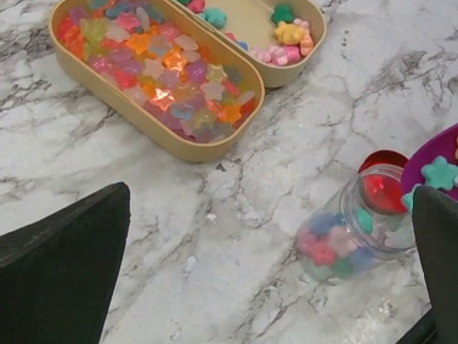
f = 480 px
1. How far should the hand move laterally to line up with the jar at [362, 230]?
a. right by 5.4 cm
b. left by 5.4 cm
a
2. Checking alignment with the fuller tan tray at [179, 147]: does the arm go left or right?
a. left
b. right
a
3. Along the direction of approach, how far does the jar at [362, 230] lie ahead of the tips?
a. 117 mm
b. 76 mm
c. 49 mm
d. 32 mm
b
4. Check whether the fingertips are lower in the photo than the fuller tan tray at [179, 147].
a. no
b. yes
b
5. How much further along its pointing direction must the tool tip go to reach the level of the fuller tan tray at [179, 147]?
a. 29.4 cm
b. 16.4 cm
b
